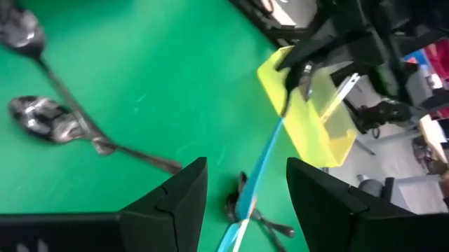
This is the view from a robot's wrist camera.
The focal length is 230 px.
Distance from the jaw tips to the spoon @ <43, 117> along the approach axis? (Unit: millimeters) Answer in a sentence.
The spoon @ <43, 117> is 88mm ahead.
How far should the hand move laterally to line up with the spoon @ <43, 117>? (Unit: millimeters) Tell me briefly.
169mm to the left or so.
